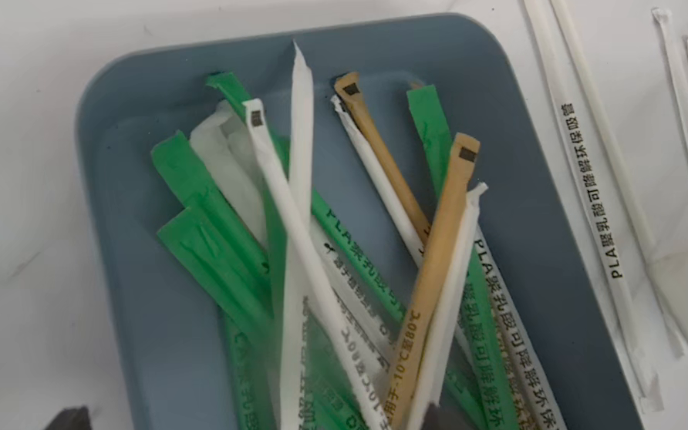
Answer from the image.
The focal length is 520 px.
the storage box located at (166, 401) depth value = 7.1 inches
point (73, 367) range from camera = 6.6 inches
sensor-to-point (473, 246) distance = 9.5 inches
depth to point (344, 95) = 9.2 inches
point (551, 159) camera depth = 11.9 inches
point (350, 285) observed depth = 8.5 inches
